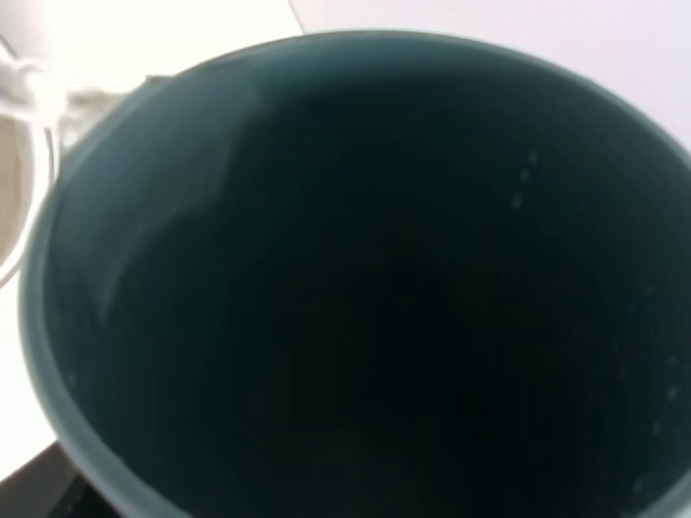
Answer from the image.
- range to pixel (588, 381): 12 cm
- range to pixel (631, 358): 11 cm
